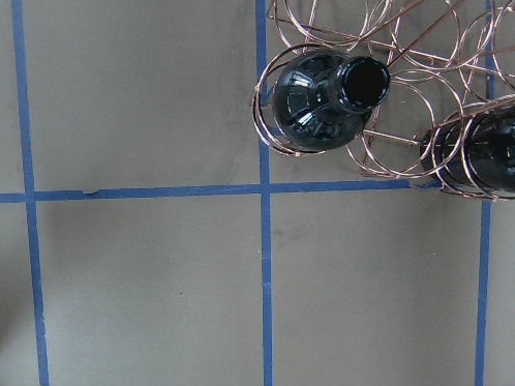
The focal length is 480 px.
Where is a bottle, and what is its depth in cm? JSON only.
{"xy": [342, 80], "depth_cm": 25.2}
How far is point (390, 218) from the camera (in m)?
0.51
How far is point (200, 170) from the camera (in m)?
0.50
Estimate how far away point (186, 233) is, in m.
0.51
